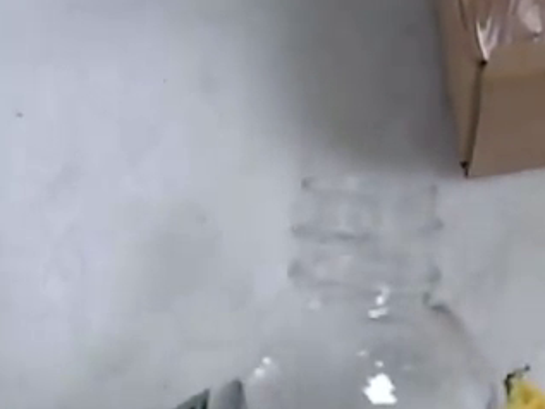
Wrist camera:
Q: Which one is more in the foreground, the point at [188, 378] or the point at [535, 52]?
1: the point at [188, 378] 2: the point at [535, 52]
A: 2
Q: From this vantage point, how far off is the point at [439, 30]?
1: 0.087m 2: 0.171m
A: 2
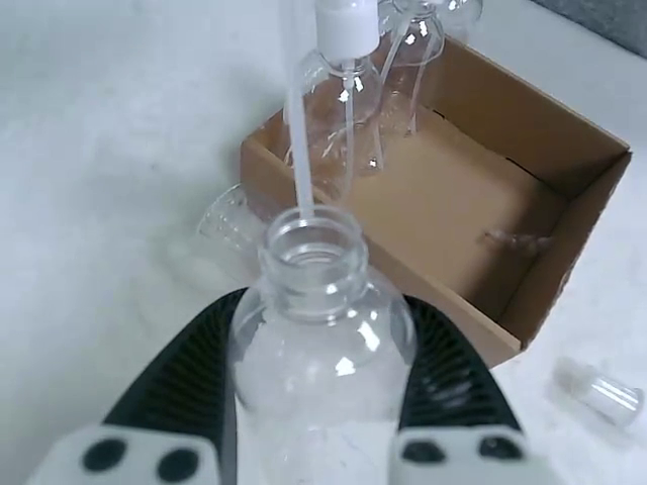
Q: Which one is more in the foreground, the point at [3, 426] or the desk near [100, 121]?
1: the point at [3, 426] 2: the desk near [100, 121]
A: 1
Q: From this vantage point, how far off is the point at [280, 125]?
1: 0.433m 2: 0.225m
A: 2
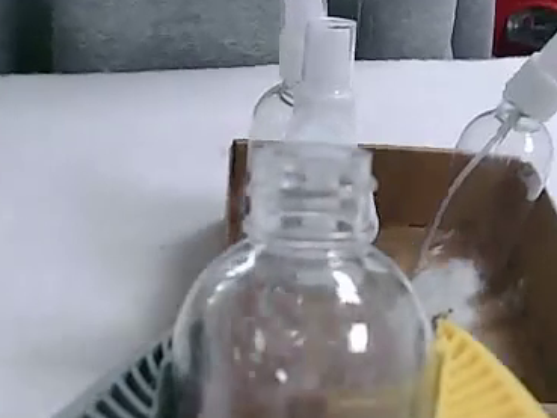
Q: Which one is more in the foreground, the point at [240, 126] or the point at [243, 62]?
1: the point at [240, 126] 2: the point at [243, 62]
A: 1
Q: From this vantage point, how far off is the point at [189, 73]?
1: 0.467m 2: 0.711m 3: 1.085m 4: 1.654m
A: 1
